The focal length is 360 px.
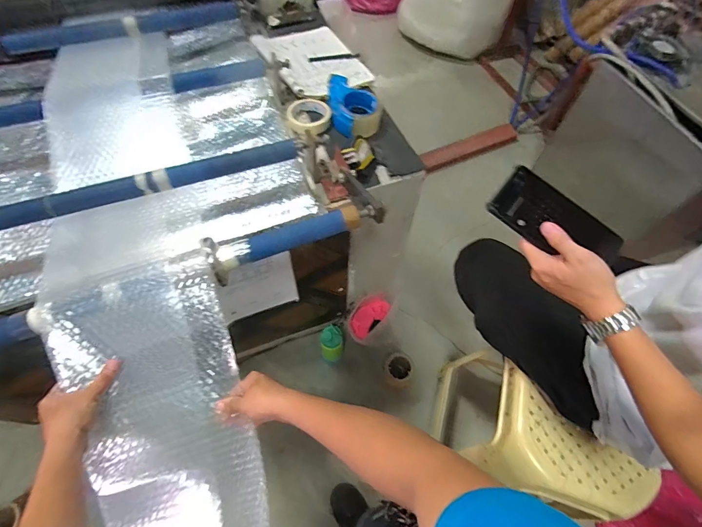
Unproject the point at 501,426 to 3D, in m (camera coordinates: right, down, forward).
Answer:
(0.305, 0.330, 0.727)

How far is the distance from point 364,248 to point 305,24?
0.667m

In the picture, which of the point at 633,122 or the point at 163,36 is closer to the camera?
the point at 163,36

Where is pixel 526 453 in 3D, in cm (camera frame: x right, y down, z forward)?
(32.8, 35.5, 67.3)

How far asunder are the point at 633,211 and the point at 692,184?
211 millimetres

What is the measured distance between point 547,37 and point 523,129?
2.224 ft

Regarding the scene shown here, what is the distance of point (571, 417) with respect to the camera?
612 millimetres

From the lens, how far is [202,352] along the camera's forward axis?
0.510 m

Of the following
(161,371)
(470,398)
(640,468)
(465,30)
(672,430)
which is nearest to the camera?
(672,430)

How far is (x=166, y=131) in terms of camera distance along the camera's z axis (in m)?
0.732

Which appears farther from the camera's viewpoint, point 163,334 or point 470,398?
point 470,398

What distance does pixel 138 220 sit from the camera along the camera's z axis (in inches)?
25.01

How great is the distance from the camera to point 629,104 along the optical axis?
132.1 cm

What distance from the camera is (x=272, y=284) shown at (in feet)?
2.770

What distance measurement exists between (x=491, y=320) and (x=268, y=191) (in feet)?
1.759

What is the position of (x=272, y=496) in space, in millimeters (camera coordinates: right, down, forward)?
(-242, 716, 1102)

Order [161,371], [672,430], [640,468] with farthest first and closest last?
[640,468] → [161,371] → [672,430]

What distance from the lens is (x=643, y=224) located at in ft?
4.408

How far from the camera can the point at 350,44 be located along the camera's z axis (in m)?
2.074

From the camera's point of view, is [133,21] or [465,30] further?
[465,30]

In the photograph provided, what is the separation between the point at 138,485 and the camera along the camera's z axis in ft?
1.529

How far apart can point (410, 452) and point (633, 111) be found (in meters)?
1.577

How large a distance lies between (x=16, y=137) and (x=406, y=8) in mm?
2181
